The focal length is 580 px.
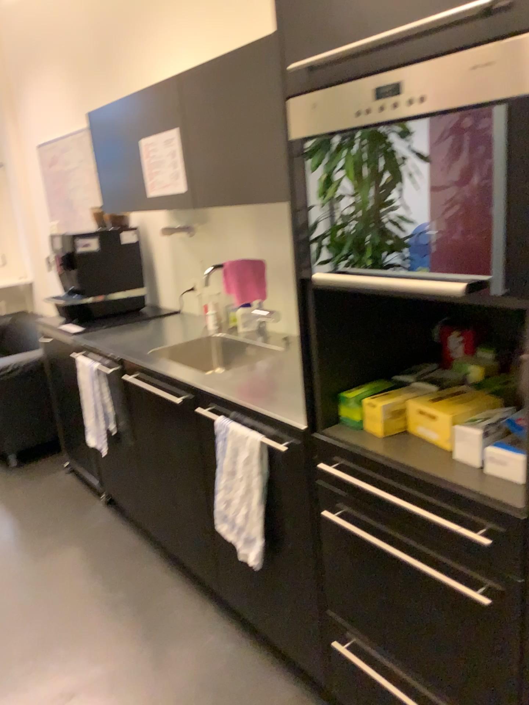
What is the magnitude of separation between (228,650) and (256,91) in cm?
177

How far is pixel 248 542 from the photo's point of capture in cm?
180

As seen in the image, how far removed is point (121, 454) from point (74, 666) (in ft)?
3.10

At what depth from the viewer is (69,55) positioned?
144 inches

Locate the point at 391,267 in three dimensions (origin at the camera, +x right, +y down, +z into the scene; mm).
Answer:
(245, -149, 1120)

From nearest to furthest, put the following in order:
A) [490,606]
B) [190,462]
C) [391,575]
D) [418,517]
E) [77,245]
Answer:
1. [490,606]
2. [418,517]
3. [391,575]
4. [190,462]
5. [77,245]

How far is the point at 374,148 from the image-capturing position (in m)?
1.09

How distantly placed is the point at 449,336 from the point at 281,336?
88 cm

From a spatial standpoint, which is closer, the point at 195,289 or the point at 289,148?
the point at 289,148

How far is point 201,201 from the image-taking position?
2.06 metres

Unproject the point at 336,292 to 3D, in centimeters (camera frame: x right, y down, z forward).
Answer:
(17, -12, 136)

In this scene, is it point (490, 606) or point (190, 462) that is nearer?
point (490, 606)

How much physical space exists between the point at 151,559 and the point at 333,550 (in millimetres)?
1210

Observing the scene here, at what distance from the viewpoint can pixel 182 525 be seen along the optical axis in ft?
7.56

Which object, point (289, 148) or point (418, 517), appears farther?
point (289, 148)

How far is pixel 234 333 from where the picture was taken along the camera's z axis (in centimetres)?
257

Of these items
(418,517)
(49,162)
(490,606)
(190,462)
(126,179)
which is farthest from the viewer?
(49,162)

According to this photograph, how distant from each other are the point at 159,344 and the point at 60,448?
144cm

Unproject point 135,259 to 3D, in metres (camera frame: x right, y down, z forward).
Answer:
(-0.67, -0.45, 3.07)

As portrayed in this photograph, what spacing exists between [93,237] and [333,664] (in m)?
2.23

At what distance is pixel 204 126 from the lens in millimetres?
1983

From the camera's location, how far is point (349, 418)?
1.40 meters

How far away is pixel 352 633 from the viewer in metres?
1.52
